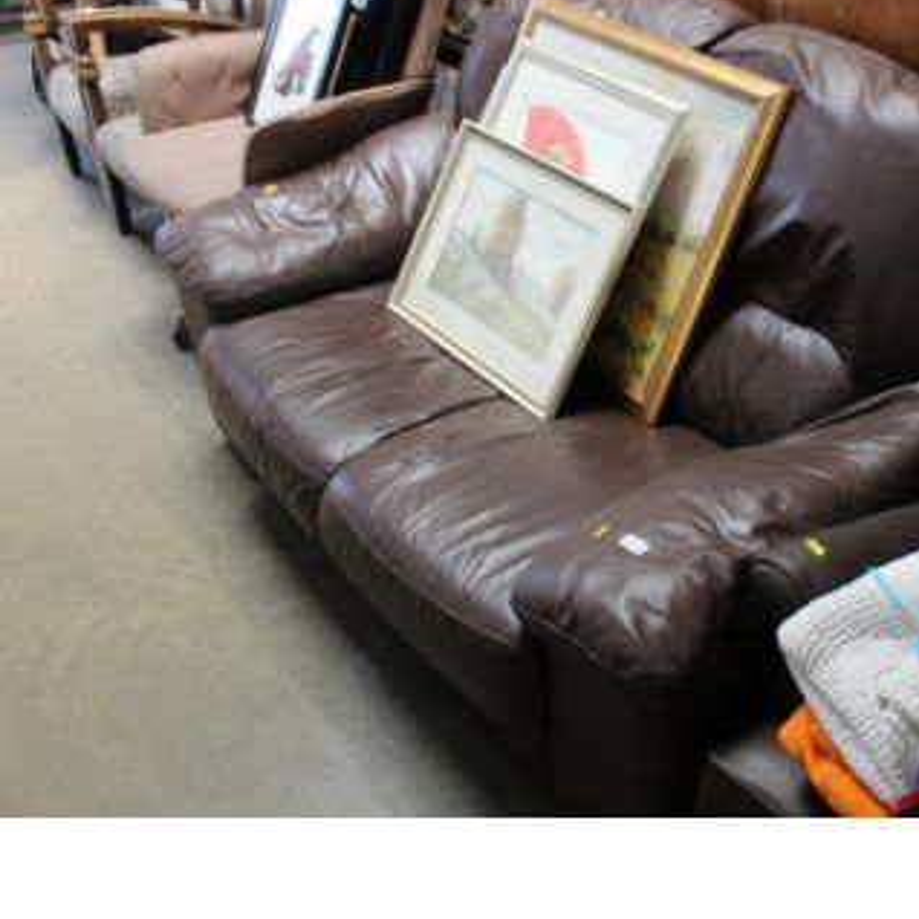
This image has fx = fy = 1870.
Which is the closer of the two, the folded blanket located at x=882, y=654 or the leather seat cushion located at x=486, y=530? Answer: the folded blanket
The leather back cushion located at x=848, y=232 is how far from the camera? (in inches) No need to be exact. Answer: 106 inches
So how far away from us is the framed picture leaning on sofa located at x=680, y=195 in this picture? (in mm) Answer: 2904 millimetres
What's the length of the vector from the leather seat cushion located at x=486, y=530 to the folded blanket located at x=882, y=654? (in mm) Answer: 712 millimetres
